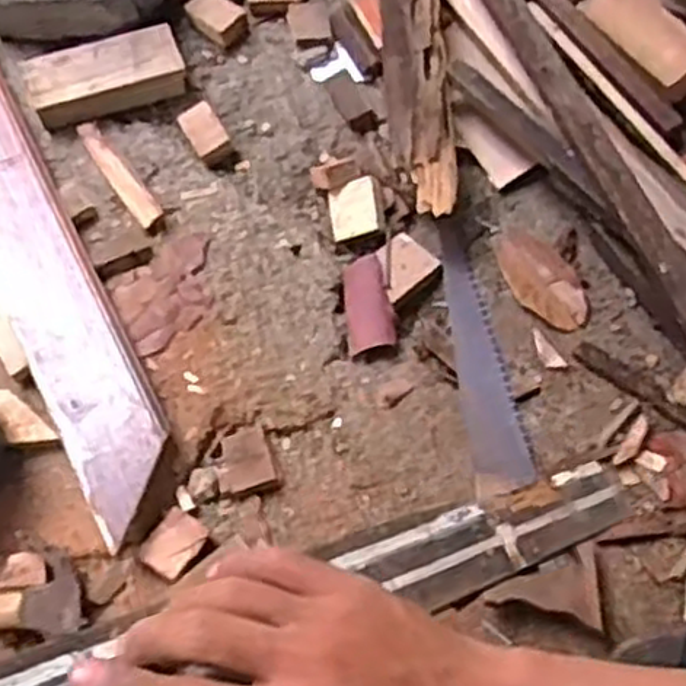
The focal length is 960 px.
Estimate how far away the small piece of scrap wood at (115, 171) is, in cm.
96.7
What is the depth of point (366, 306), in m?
0.913
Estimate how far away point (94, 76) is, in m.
0.975
